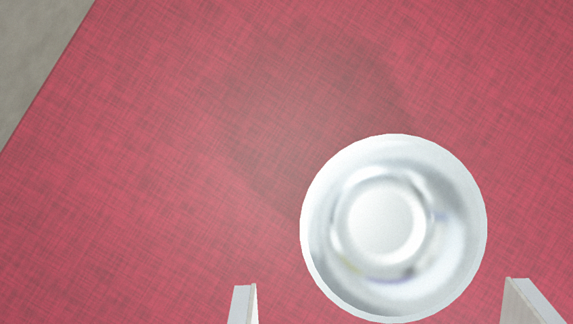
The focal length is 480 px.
Q1. In this picture, how far from the camera is pixel <158, 246>? Use metres. Leave out the unit.
A1. 0.227

Q2. please estimate depth for the bowl at pixel <393, 228>
Use metres. Leave out the unit.
A2. 0.229

Q3. Along the viewing direction, how far away is pixel <274, 103>? Use metres. Leave out the unit.
A3. 0.229

